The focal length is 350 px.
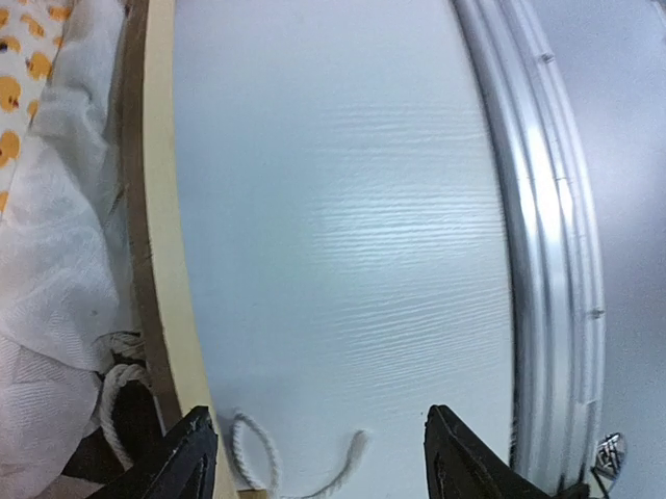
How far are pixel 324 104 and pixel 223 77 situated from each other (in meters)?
0.078

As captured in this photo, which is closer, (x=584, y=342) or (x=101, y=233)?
(x=101, y=233)

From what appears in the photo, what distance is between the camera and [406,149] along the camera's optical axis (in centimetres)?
24.9

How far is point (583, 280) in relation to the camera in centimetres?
24.9

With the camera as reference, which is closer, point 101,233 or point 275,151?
point 101,233

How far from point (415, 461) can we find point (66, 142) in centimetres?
29.5

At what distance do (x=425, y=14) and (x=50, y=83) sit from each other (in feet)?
0.971

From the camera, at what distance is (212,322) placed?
219mm

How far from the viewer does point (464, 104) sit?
0.855ft

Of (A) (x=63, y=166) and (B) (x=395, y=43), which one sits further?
(B) (x=395, y=43)

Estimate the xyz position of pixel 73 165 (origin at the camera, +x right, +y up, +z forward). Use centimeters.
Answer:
(-10.3, 3.2, 11.9)

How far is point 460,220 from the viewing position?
9.83 inches

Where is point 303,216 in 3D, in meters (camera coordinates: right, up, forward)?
(-0.013, 0.018, 0.234)

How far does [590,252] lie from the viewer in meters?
0.252

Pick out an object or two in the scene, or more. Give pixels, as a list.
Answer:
- white cord [248, 422]

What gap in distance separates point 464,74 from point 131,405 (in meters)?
0.331

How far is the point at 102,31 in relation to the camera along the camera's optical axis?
0.118 meters

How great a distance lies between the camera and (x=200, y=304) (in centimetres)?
21.9
